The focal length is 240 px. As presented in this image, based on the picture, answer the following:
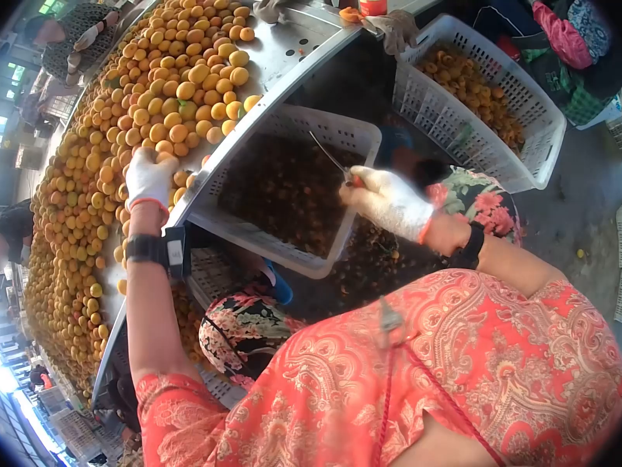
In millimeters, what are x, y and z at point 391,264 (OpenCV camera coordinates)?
(253, 97, 720)

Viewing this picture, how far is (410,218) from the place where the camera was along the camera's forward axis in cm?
26.1

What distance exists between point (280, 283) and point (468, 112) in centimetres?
75.9

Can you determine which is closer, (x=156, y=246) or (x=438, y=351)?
(x=438, y=351)

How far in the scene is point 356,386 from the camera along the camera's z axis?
0.561 feet

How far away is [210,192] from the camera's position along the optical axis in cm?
78.9

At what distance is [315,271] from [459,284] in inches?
12.61

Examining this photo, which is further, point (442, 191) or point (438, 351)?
point (442, 191)

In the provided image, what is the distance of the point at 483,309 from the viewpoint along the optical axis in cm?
16.9

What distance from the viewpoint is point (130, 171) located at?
278 millimetres

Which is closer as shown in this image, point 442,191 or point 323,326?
point 323,326

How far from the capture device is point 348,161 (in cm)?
65.7

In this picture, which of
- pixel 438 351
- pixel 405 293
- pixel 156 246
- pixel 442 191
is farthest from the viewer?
pixel 442 191

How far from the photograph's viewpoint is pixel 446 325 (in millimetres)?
176

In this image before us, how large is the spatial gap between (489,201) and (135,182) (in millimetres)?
512

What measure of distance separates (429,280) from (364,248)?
0.487 metres

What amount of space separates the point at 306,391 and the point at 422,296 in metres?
0.147

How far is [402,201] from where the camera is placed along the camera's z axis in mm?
264

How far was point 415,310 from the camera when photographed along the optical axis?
0.211m

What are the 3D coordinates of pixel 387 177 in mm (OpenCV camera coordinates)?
(96, -69, 280)

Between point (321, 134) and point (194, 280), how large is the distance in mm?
566

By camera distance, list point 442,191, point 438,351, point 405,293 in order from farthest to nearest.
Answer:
point 442,191
point 405,293
point 438,351

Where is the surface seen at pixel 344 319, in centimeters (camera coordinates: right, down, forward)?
(4.0, 10.2, 26.7)
